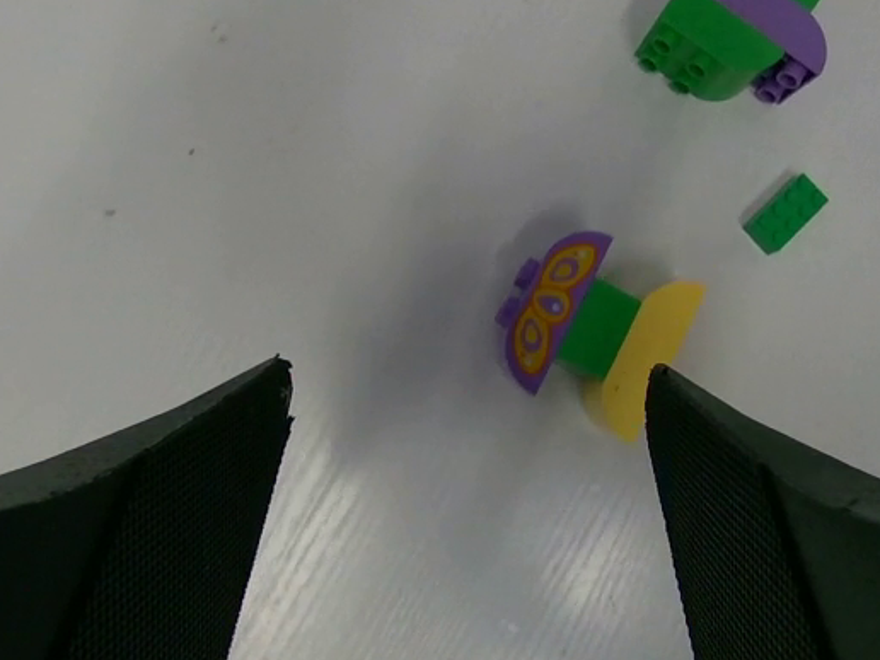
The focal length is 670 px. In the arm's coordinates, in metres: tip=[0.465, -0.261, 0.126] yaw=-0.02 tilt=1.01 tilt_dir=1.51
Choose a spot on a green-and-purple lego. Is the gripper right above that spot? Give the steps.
Green-and-purple lego: pixel (734, 26)
Where the gripper would land: (461, 377)
Offset right in the image ≈ 0.100 m
Offset up in the image ≈ 0.133 m
Image right, in the arm's axes = (cos(yaw), sin(yaw)) = (cos(-0.02), sin(-0.02)) = (1.000, -0.020)
Image up, in the arm's axes = (-sin(yaw), cos(yaw)) = (0.020, 1.000)
Move = offset right × image right + offset up × image up = 0.100 × (1.000, -0.020) + 0.133 × (0.020, 1.000) = (0.103, 0.131) m
New position = tip + move = (0.465, -0.261) + (0.103, 0.131) = (0.568, -0.130) m
Length of the move = √(0.103² + 0.131²) = 0.167 m
Lined up (within 0.02 m)? 0.167 ≥ 0.02, so no
